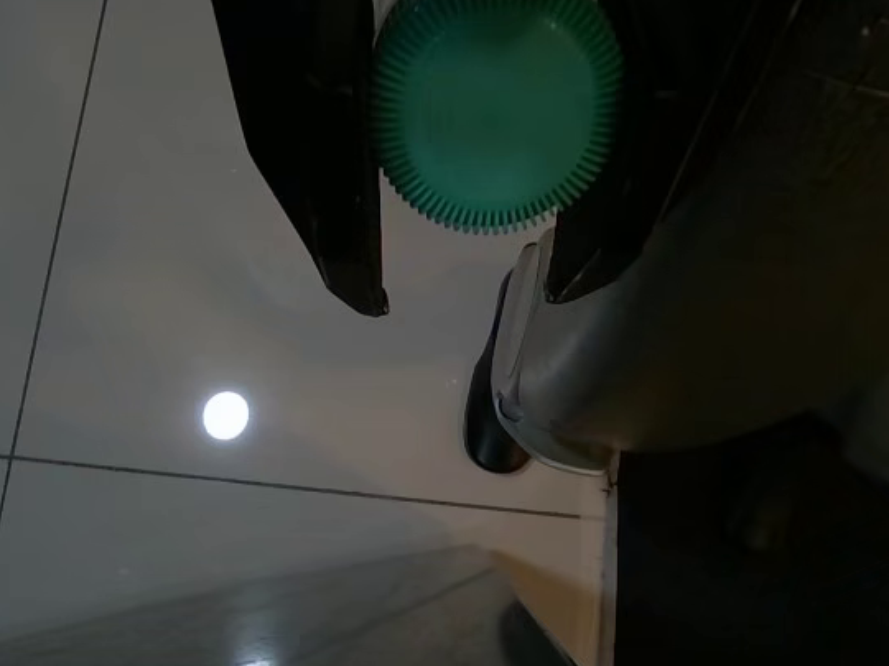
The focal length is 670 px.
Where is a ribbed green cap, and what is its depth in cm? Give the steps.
Position in the image: (496, 107)
Opposite edges: (374, 108), (616, 108)
Apparent size = 616 - 374 = 242 px
Actual size ≈ 2.8 cm
Distance from the camera = focal length * actual size / apparent size = 670 * 2.8 / 242 = 7.8 cm
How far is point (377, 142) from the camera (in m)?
0.079
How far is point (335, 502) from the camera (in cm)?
62.7
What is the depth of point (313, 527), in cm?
62.6
